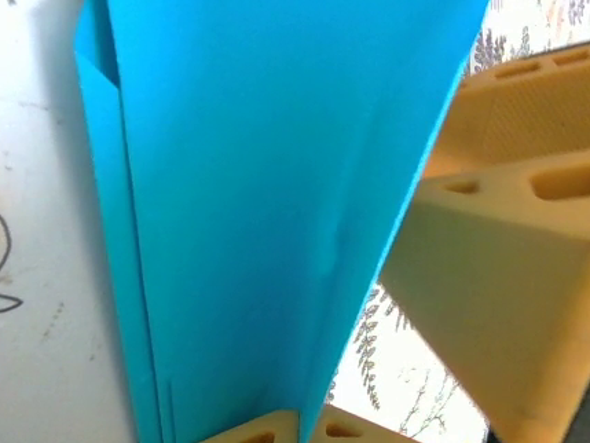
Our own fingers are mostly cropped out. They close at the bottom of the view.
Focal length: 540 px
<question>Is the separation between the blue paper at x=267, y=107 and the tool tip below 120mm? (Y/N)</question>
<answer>Y</answer>
